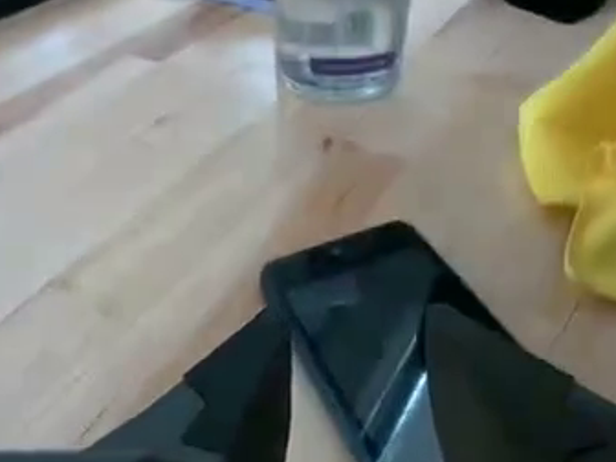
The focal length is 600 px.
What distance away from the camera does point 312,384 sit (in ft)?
0.707

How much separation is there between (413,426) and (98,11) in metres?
0.410

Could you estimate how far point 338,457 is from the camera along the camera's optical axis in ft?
0.639

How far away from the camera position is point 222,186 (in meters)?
0.300

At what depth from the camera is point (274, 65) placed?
400 mm

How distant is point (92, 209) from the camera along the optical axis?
0.284 metres

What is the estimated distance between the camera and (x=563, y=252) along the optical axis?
26.8 cm

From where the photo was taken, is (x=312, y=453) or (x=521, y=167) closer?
(x=312, y=453)

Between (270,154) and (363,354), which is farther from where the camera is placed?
(270,154)

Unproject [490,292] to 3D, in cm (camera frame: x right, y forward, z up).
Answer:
(7.7, 25.0, -2.6)

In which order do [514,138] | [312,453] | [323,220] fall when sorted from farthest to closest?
[514,138] > [323,220] > [312,453]

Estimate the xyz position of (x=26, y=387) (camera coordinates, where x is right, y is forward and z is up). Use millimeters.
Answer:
(-101, 212, -56)

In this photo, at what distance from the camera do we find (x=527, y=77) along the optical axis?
392 millimetres

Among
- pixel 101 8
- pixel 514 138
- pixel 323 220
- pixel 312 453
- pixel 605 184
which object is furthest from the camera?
pixel 101 8

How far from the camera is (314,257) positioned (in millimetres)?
262

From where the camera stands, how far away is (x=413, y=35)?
0.439 m

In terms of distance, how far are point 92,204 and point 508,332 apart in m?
0.199

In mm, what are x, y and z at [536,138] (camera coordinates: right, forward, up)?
(106, 276, 43)

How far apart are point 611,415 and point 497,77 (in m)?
0.359

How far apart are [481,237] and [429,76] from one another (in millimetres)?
158

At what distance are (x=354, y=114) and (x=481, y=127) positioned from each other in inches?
2.91

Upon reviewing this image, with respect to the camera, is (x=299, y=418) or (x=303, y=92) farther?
(x=303, y=92)

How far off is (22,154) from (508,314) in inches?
10.16
